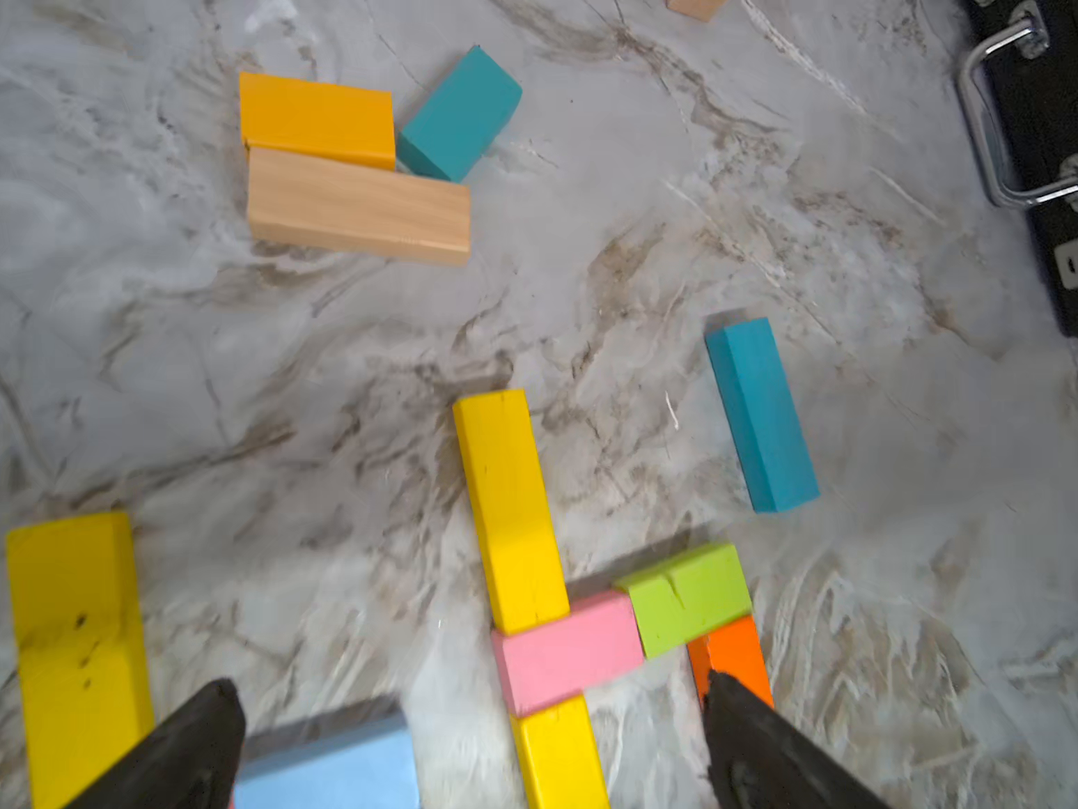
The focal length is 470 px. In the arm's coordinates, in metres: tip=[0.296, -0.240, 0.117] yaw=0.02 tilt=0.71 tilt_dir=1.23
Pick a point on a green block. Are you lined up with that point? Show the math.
Green block: at (689, 594)
Going straight down, the gripper lands at: (401, 616)
Gap right in the picture ≈ 0.124 m
Gap up in the picture ≈ 0.006 m
Picture right, in the arm's axes = (cos(yaw), sin(yaw)) = (cos(0.02), sin(0.02)) = (1.000, 0.020)
Picture up, in the arm's axes = (-sin(yaw), cos(yaw)) = (-0.020, 1.000)
Move = gap right × picture right + gap up × picture up = 0.124 × (1.000, 0.020) + 0.006 × (-0.020, 1.000) = (0.124, 0.008) m
Goal = tip + move = (0.296, -0.240) + (0.124, 0.008) = (0.420, -0.232) m
Length of the move = √(0.124² + 0.008²) = 0.124 m
Lined up (within 0.02 m)? 0.124 ≥ 0.02, so no
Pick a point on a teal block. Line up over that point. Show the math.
Teal block: at (466, 111)
Going straight down, the gripper lands at: (401, 616)
Gap right in the picture ≈ 0.021 m
Gap up in the picture ≈ 0.203 m
Picture right, in the arm's axes = (cos(yaw), sin(yaw)) = (cos(0.02), sin(0.02)) = (1.000, 0.020)
Picture up, in the arm's axes = (-sin(yaw), cos(yaw)) = (-0.020, 1.000)
Move = gap right × picture right + gap up × picture up = 0.021 × (1.000, 0.020) + 0.203 × (-0.020, 1.000) = (0.017, 0.203) m
Goal = tip + move = (0.296, -0.240) + (0.017, 0.203) = (0.313, -0.037) m
Length of the move = √(0.017² + 0.203²) = 0.204 m
Lined up before the move (within 0.02 m)? 0.204 ≥ 0.02, so no
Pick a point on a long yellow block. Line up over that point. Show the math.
Long yellow block: at (72, 559)
Going straight down, the gripper lands at: (401, 616)
Gap right in the picture ≈ -0.108 m
Gap up in the picture ≈ 0.024 m
Picture right, in the arm's axes = (cos(yaw), sin(yaw)) = (cos(0.02), sin(0.02)) = (1.000, 0.020)
Picture up, in the arm's axes = (-sin(yaw), cos(yaw)) = (-0.020, 1.000)
Move = gap right × picture right + gap up × picture up = -0.108 × (1.000, 0.020) + 0.024 × (-0.020, 1.000) = (-0.108, 0.022) m
Goal = tip + move = (0.296, -0.240) + (-0.108, 0.022) = (0.188, -0.218) m
Length of the move = √((-0.108)² + 0.022²) = 0.110 m
Lined up before the move (within 0.02 m)? 0.110 ≥ 0.02, so no
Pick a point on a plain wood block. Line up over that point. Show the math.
Plain wood block: at (318, 201)
Going straight down, the gripper lands at: (401, 616)
Gap right in the picture ≈ -0.039 m
Gap up in the picture ≈ 0.152 m
Picture right, in the arm's axes = (cos(yaw), sin(yaw)) = (cos(0.02), sin(0.02)) = (1.000, 0.020)
Picture up, in the arm's axes = (-sin(yaw), cos(yaw)) = (-0.020, 1.000)
Move = gap right × picture right + gap up × picture up = -0.039 × (1.000, 0.020) + 0.152 × (-0.020, 1.000) = (-0.042, 0.151) m
Goal = tip + move = (0.296, -0.240) + (-0.042, 0.151) = (0.254, -0.089) m
Length of the move = √((-0.042)² + 0.151²) = 0.157 m
Lined up before the move (within 0.02 m)? 0.157 ≥ 0.02, so no
